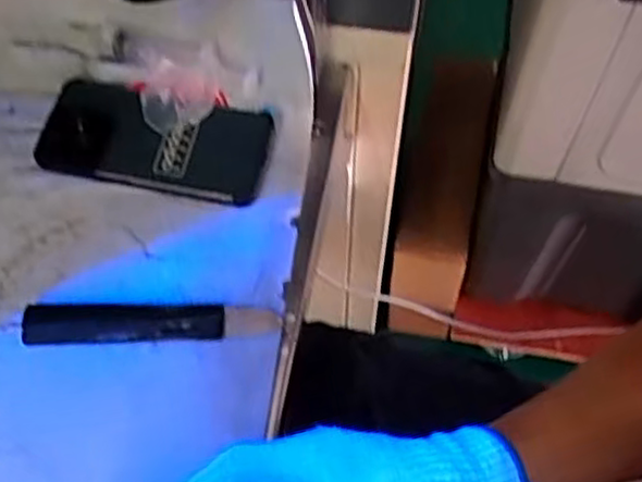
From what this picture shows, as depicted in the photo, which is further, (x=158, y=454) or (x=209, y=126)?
(x=209, y=126)

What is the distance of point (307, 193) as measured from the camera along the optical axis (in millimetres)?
581

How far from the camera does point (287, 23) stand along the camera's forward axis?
0.555 meters

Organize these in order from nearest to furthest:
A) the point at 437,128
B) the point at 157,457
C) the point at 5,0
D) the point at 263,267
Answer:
the point at 157,457
the point at 263,267
the point at 5,0
the point at 437,128

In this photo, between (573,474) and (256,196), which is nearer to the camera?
(573,474)

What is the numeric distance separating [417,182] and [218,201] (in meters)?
0.736

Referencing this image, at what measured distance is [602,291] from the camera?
3.646ft

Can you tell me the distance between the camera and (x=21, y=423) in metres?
0.498

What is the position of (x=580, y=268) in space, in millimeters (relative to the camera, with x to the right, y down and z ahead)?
(357, 37, 1059)

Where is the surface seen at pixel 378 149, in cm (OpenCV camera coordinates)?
(5.5, -8.8, 75.2)

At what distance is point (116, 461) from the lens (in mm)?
493

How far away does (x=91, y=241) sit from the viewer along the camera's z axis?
21.73 inches

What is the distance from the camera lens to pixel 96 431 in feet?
1.635

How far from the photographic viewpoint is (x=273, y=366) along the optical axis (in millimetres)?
519

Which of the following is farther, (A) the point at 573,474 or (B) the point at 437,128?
(B) the point at 437,128

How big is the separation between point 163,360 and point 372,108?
313 millimetres

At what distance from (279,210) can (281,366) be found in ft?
0.383

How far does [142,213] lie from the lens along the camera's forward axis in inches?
22.02

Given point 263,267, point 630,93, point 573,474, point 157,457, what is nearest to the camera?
point 573,474

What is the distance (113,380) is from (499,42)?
86.8cm

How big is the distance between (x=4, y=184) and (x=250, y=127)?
0.186m

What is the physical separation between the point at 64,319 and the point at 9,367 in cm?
4.9

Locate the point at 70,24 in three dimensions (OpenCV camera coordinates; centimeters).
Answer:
(-19.4, -16.8, 61.2)
